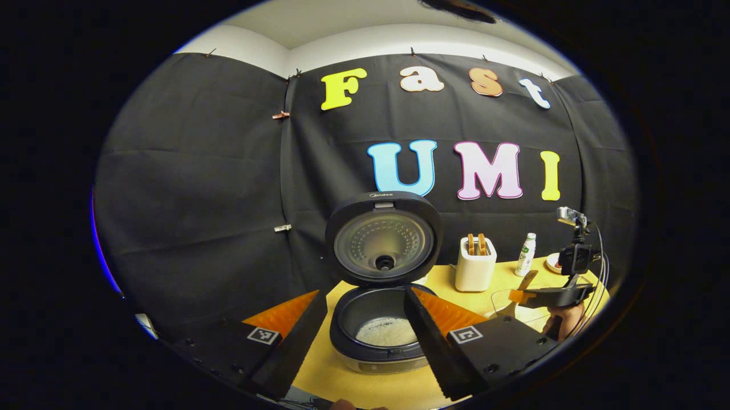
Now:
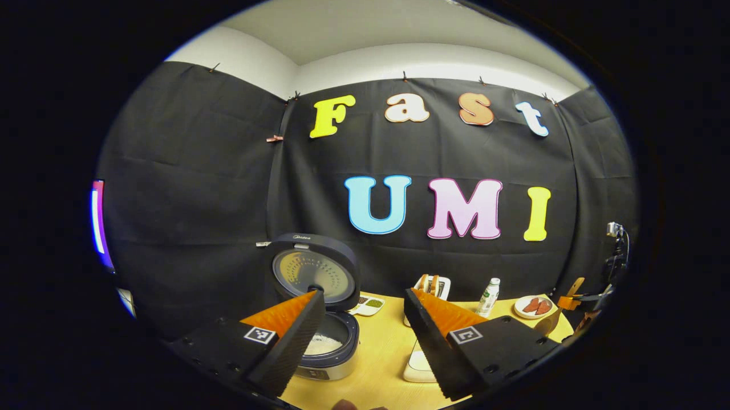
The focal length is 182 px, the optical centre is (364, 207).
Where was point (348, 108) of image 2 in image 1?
[360, 80]
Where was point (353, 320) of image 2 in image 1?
[426, 287]
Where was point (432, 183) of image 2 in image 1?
[457, 146]
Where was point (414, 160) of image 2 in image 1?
[436, 126]
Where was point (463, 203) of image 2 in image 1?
[488, 164]
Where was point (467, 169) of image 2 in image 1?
[487, 134]
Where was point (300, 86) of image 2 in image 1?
[297, 65]
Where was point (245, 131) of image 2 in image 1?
[249, 109]
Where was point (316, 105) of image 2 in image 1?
[323, 79]
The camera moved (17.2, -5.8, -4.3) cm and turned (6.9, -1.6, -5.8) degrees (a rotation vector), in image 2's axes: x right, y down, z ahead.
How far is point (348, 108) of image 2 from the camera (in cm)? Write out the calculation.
Same point in image 1: (360, 80)
Lens distortion: too large to triangulate
Estimated depth ≈ 95.7 cm
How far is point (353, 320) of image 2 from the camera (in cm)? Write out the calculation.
Same point in image 1: (426, 287)
Lens distortion: too large to triangulate
Estimated depth ≈ 40.7 cm
